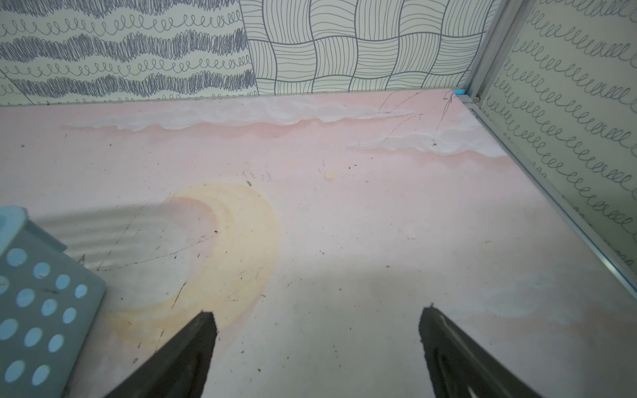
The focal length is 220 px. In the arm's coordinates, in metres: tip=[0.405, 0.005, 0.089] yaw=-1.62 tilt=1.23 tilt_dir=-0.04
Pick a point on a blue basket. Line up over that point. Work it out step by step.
Blue basket: pixel (51, 292)
Where the gripper would land: (317, 358)
Offset right in the picture ≈ -0.160 m
Offset up in the picture ≈ 0.022 m
Picture right, in the arm's axes = (cos(yaw), sin(yaw)) = (cos(-1.62), sin(-1.62)) = (-0.049, -0.999)
Picture up, in the arm's axes = (-sin(yaw), cos(yaw)) = (0.999, -0.049)
Move = offset right * picture right + offset up * picture up = -0.160 * (-0.049, -0.999) + 0.022 * (0.999, -0.049) = (0.030, 0.159) m
New position = tip + move = (0.405, 0.005) + (0.030, 0.159) = (0.435, 0.164) m
Distance to move = sqrt(0.030^2 + 0.159^2) = 0.162 m
Lined up to begin with (within 0.02 m)? 0.162 >= 0.02, so no
